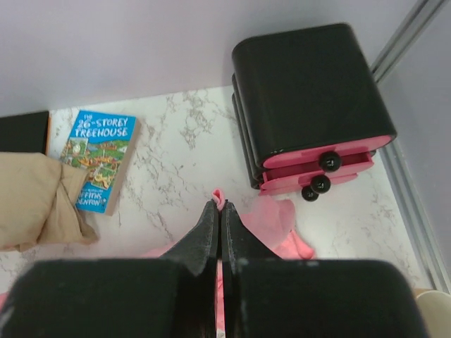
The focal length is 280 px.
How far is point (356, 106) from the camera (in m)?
0.367
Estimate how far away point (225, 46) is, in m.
0.486
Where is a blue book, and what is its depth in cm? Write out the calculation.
Position in the image: (99, 147)
Edges: (79, 209), (109, 114)
Size in the image = √((109 − 79)² + (209 − 114)²) = 100 px
Real size ≈ 19.5 cm
Depth = focal length × real size ÷ size in the image = 280 × 19.5 ÷ 100 = 54.6 cm
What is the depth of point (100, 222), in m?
0.510
